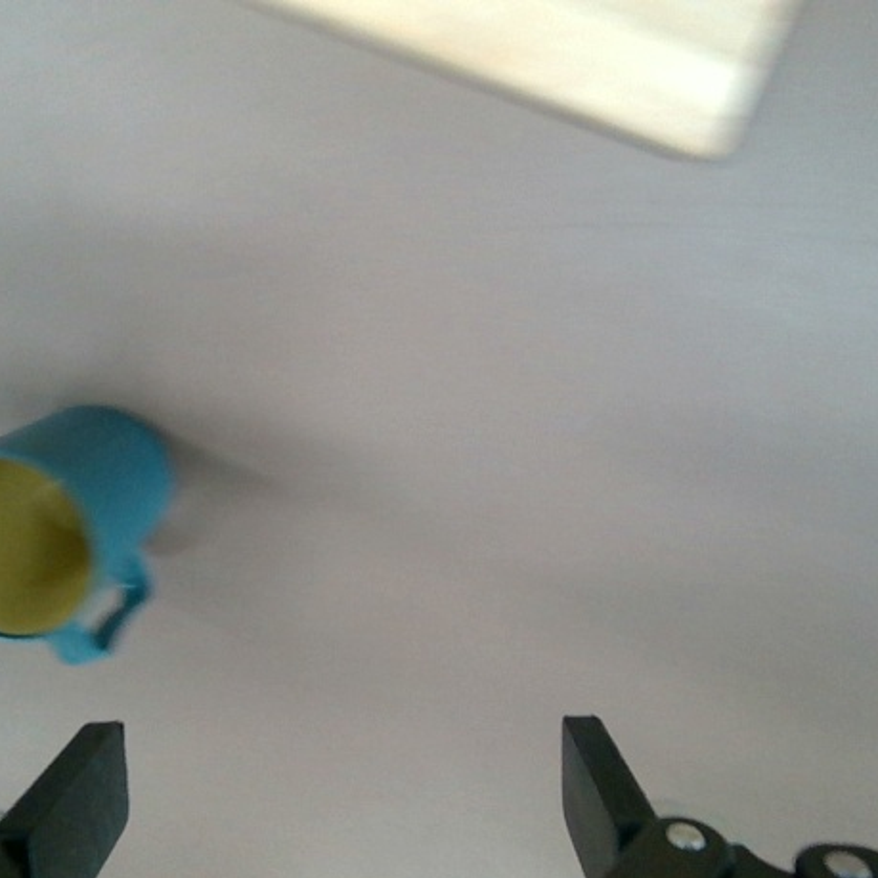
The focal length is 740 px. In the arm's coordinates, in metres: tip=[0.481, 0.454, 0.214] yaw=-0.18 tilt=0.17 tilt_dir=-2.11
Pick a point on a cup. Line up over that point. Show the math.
Cup: at (27, 525)
Going straight down, the gripper lands at: (394, 464)
Error right in the picture ≈ -0.172 m
Error up in the picture ≈ -0.018 m
Picture right, in the arm's axes = (cos(yaw), sin(yaw)) = (cos(-0.18), sin(-0.18)) = (0.984, -0.179)
Picture up, in the arm's axes = (-sin(yaw), cos(yaw)) = (0.179, 0.984)
Move = error right · picture right + error up · picture up = -0.172 · (0.984, -0.179) + (-0.018) · (0.179, 0.984) = (-0.172, 0.013) m
Target = tip + move = (0.481, 0.454) + (-0.172, 0.013) = (0.309, 0.467) m
Length of the move = √((-0.172)² + 0.013²) = 0.172 m
Lined up before moving (within 0.02 m)? 0.172 ≥ 0.02, so no
